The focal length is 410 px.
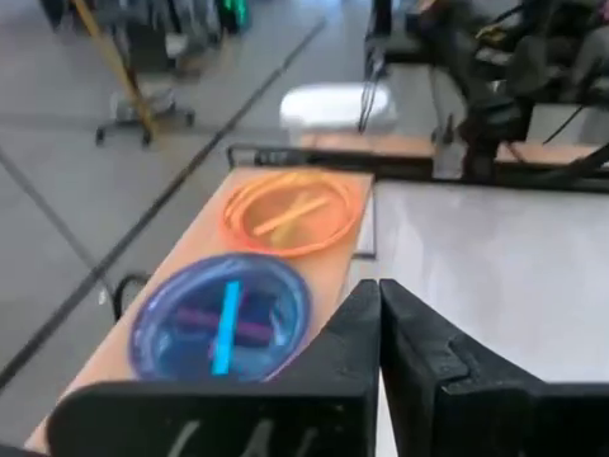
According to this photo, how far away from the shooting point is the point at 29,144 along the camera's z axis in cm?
302.8

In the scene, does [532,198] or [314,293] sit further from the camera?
[532,198]

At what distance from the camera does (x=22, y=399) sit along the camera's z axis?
155.9cm

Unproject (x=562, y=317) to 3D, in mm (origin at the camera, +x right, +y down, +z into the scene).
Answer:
(337, 117, 502)

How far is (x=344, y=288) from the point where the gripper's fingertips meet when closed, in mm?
300

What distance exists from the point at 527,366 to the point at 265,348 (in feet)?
1.047

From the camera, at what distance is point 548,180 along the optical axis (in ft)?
2.291

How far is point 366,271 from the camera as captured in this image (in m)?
0.618

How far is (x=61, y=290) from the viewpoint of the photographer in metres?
1.866

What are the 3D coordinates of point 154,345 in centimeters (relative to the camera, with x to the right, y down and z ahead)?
(-13.4, 10.6, 38.1)

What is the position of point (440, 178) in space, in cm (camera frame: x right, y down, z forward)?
(26.0, -9.5, 75.9)

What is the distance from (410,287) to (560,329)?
199 millimetres

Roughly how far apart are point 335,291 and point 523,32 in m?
0.501

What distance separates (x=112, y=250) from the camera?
2011 mm

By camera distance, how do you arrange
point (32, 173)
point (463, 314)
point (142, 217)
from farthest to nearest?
point (32, 173) → point (142, 217) → point (463, 314)

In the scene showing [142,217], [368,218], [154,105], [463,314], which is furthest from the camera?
[154,105]

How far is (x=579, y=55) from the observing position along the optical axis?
1.545 feet

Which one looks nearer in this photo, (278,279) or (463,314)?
(278,279)

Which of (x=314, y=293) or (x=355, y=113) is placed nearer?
(x=314, y=293)

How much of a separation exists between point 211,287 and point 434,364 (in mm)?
384

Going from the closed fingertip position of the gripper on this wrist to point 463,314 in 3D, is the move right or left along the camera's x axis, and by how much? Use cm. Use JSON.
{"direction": "right", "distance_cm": 19.3}

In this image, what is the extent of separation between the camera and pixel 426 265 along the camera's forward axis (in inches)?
23.88

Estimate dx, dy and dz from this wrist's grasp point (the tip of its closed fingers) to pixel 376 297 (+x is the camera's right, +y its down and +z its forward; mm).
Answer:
(-4, -4, -17)

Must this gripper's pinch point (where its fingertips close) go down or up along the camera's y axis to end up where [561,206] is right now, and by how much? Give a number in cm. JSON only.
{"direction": "up", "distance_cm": 5.8}

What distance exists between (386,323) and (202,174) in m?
2.553

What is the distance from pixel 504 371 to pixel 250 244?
0.422 meters

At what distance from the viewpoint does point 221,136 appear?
2810 millimetres
